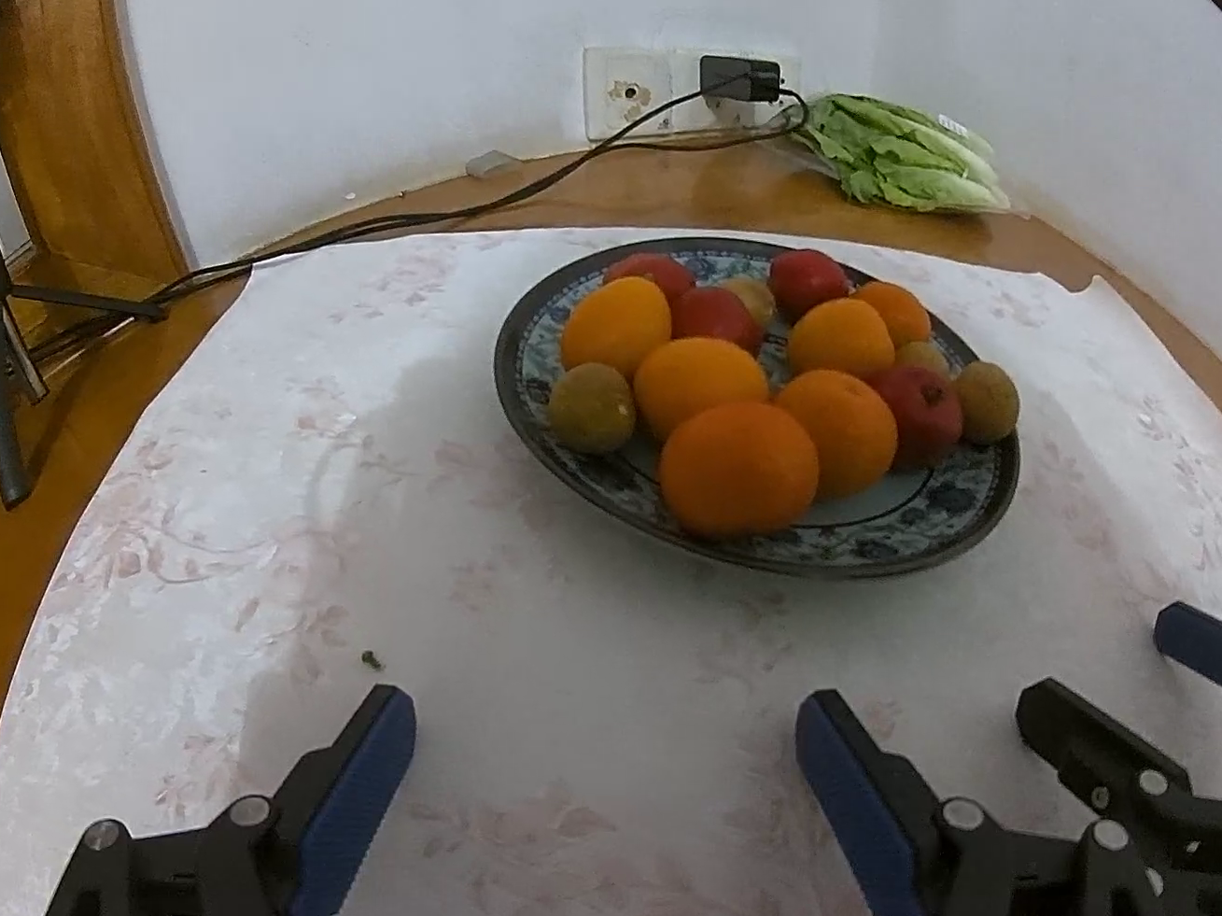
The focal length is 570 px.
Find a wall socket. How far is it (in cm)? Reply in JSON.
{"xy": [628, 81], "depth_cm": 36.7}
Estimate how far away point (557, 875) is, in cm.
9.8
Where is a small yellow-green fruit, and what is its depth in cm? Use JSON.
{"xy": [592, 410], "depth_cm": 13.9}
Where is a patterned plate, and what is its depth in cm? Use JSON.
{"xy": [914, 520], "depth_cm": 14.1}
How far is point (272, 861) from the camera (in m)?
0.062
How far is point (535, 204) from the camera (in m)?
0.313
